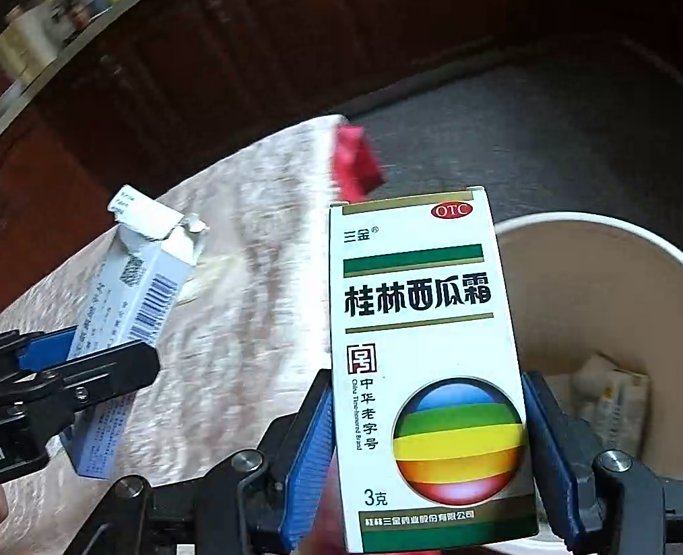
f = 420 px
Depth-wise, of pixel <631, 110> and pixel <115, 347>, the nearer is pixel <115, 347>.
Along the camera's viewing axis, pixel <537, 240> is 32.2 cm out.
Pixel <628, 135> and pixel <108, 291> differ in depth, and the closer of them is pixel <108, 291>.
